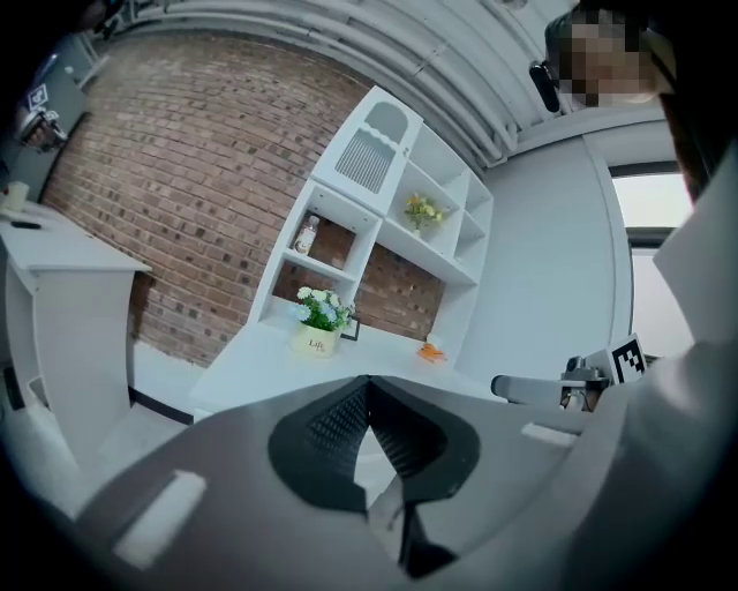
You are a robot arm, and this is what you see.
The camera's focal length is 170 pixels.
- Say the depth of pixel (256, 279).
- 72.2 cm
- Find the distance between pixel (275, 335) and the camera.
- 46.4 cm
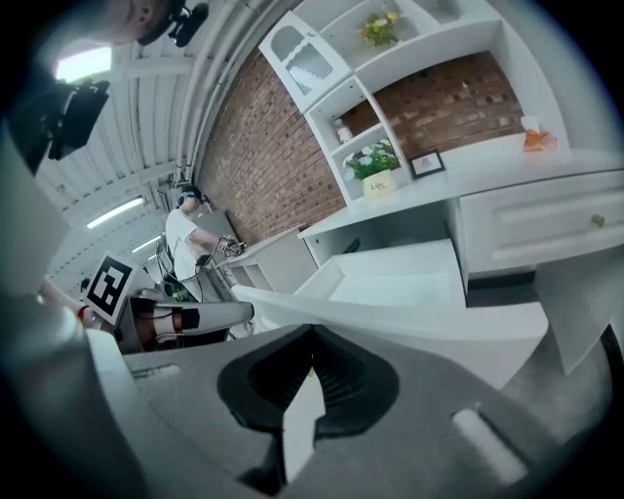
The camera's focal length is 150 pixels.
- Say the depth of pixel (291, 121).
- 89.7 cm
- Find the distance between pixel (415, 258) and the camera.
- 31.2 cm
